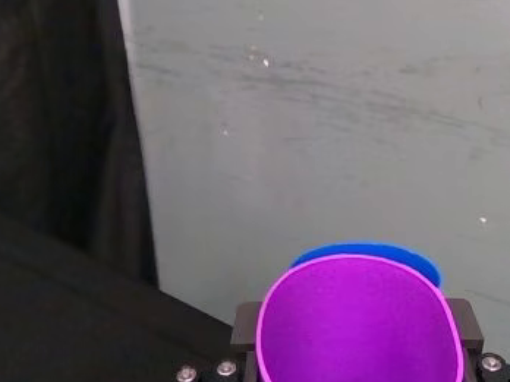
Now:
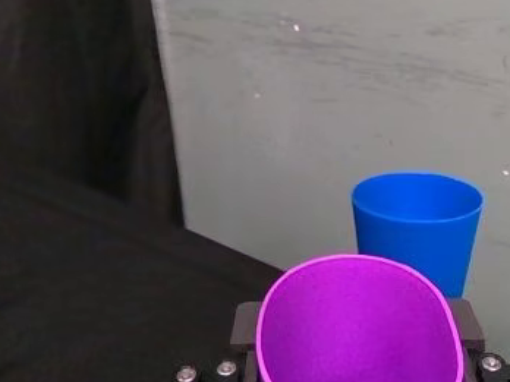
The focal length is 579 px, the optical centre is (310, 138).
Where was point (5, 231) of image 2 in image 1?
out of view
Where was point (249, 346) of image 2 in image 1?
on the gripper
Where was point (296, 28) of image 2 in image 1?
[266, 63]
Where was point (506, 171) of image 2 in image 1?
[483, 219]
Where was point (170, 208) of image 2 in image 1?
[137, 248]
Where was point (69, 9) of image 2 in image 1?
[30, 40]
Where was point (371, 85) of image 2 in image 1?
[343, 124]
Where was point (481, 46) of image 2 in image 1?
[456, 85]
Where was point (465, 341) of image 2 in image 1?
on the gripper
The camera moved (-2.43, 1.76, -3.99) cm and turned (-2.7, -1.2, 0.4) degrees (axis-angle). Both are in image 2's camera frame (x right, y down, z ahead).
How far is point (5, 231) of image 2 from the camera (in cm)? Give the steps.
Same point in image 1: out of view, so can't triangulate
Estimated depth ≈ 62.7 cm
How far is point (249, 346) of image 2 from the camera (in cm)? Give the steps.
Same point in image 1: it moves with the camera, so can't triangulate
Estimated depth ≈ 14.7 cm
